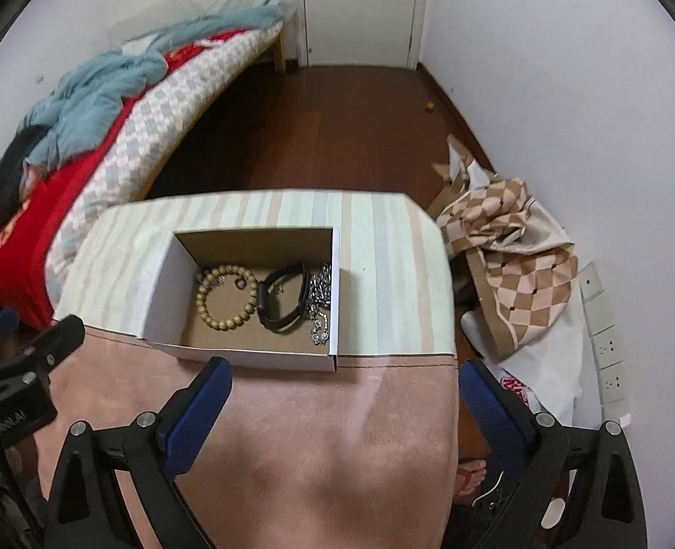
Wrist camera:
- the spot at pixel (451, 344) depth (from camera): 27.0cm
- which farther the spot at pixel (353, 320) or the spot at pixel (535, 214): the spot at pixel (535, 214)
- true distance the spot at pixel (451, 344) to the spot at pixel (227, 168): 113.9cm
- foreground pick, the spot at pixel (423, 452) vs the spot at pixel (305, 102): the spot at pixel (423, 452)
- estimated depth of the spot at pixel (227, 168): 108.2cm
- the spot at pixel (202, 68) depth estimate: 70.6cm
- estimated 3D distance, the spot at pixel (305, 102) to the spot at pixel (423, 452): 166.2cm
